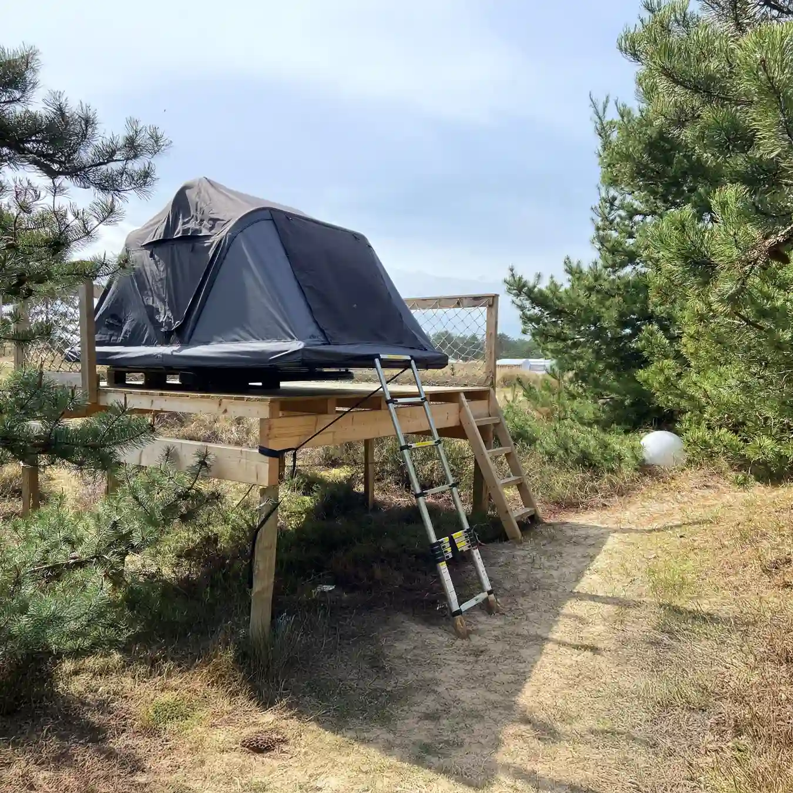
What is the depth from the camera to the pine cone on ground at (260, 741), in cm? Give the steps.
Opposite edges: (242, 748), (284, 735)
Real size across the line of sight ~ 20.6 cm
Size in pixels = sqrt((284 - 242)**2 + (748 - 735)**2) = 44 px
Focal length ~ 630 px
Depth = focal length * real size / size in pixels = 630 * 20.6 / 44 = 295.0 cm
